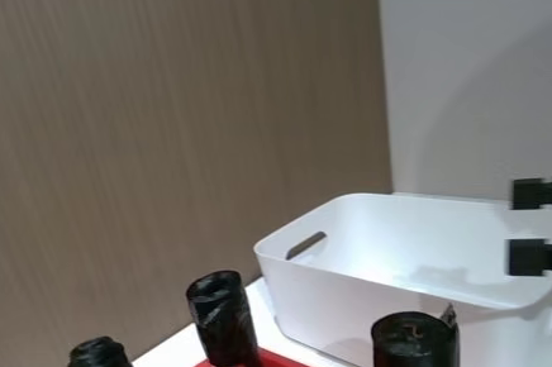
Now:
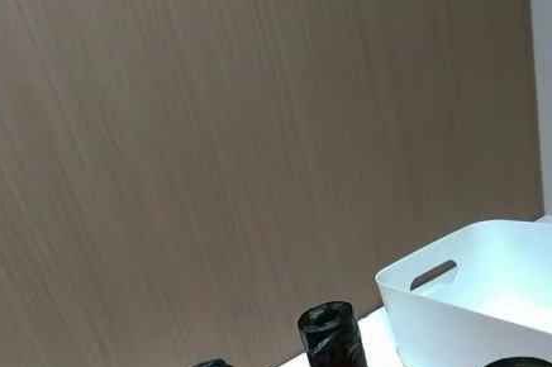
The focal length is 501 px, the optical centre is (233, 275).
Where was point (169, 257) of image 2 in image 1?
[36, 232]
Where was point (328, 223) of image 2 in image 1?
[204, 196]
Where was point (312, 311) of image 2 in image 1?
[199, 282]
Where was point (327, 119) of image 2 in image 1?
[201, 89]
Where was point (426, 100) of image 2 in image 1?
[294, 77]
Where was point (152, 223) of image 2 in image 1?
[15, 193]
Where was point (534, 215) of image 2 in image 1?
[386, 191]
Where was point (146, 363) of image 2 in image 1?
[14, 350]
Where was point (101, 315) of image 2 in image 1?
out of view
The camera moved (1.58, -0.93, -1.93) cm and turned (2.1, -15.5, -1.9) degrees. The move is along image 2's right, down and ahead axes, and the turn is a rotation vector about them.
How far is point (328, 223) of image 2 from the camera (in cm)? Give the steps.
Same point in image 1: (204, 196)
Lens distortion: small
Without the rotation = (204, 196) rotated by (-2.1, 15.5, 1.9) degrees = (343, 215)
Shift in x = 343 - 328 = 15 px
Pixels from centre = 343 - 233 = 110 px
Depth = (focal length * move right - pixels from centre * move ahead) / shift = (501 * 1.58 - 110 * (-1.93)) / 15 = (791.58 - (-212.3)) / 15 = 1003.88 / 15 = 66.9 cm
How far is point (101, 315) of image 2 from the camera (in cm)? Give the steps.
Same point in image 1: out of view, so can't triangulate
Estimated depth ≈ 54.5 cm
